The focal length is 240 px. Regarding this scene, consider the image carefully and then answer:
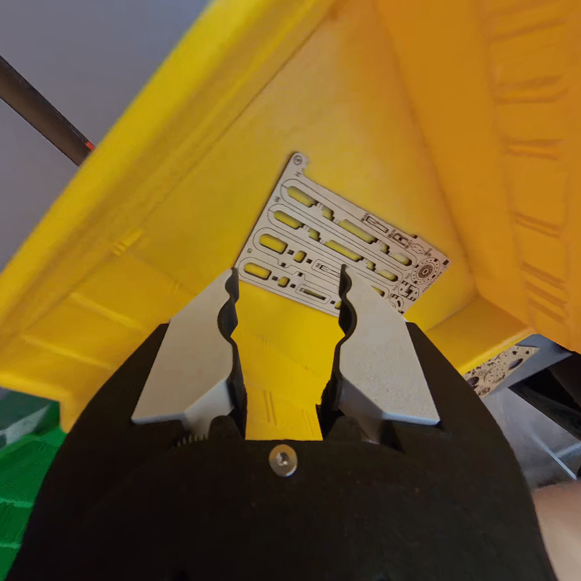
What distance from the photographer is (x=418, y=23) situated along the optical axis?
103 mm

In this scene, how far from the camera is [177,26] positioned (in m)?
0.107

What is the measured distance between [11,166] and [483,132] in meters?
0.235

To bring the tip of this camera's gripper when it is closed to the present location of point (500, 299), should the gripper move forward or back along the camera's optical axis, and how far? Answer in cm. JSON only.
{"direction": "forward", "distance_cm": 6.8}

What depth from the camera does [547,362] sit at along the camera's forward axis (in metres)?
0.374

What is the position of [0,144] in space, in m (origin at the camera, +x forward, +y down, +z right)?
(0.119, -0.072, -0.142)

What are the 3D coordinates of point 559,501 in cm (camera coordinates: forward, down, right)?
(19.0, 16.5, 21.0)

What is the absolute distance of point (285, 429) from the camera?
17.2cm

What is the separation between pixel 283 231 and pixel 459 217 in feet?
0.433

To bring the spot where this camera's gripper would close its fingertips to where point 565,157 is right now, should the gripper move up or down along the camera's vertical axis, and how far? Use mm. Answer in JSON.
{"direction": "up", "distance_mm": 38}

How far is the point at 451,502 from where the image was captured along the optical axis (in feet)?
0.145

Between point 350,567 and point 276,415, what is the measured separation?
14.5cm

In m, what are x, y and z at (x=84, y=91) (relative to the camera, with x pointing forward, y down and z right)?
(0.113, -0.092, -0.095)

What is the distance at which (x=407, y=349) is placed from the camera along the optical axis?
0.262 feet

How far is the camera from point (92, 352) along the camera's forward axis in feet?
0.340

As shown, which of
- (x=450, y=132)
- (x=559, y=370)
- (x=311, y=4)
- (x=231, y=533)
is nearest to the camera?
(x=231, y=533)

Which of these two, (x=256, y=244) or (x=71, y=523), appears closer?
(x=71, y=523)

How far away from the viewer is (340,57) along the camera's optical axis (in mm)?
121

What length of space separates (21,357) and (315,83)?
0.173 m

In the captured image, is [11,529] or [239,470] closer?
[239,470]

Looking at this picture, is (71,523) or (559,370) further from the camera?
(559,370)

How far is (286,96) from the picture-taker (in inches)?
4.92

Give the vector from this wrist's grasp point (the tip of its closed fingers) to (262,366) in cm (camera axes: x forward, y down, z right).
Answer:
(4.2, 7.5, -2.2)

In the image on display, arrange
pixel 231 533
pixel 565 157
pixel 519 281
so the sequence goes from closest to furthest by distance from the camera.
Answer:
pixel 231 533 → pixel 565 157 → pixel 519 281

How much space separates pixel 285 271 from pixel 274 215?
0.042m

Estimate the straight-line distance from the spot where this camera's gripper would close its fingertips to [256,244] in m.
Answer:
0.031

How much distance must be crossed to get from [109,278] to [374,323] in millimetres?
135
